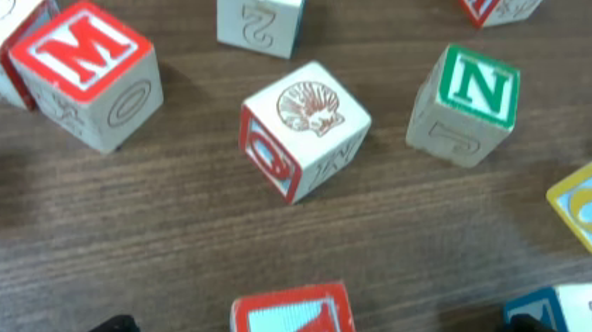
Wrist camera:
What's the depth to the surface at (426,200) in m? Answer in JSON. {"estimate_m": 0.168}
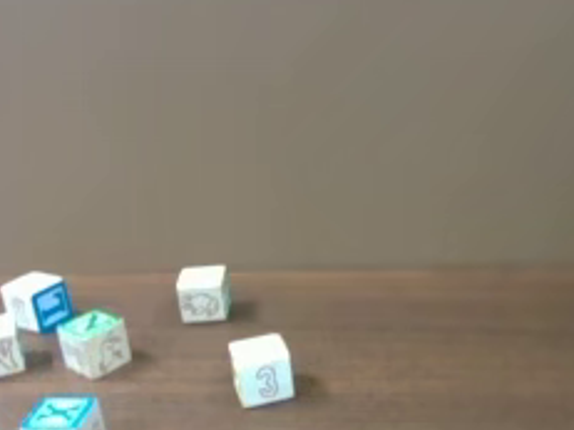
What's the depth to the surface at (172,324) in m? Answer in JSON. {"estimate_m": 0.567}
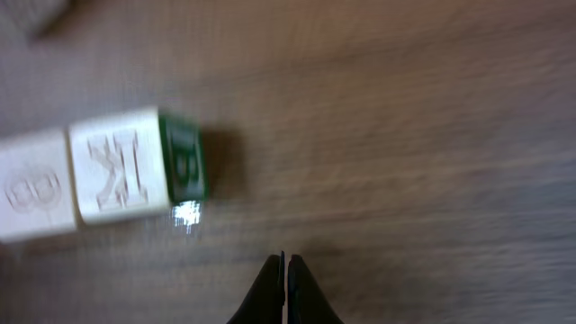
What's the depth to the surface at (246,134) in m? Answer in JSON. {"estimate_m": 0.112}
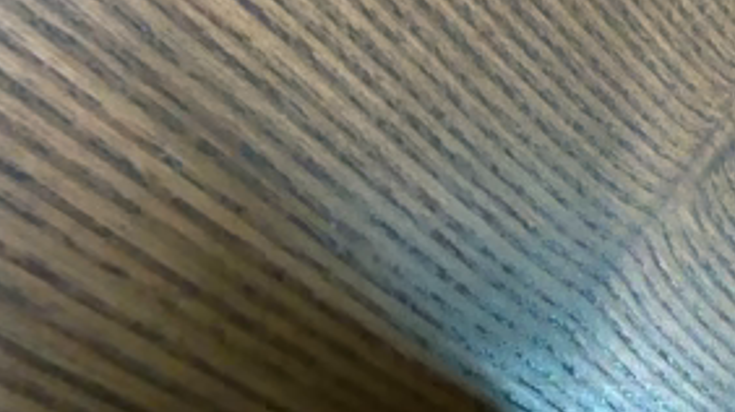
What's the depth to the surface at (410,142) in m? Answer in JSON. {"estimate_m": 0.081}
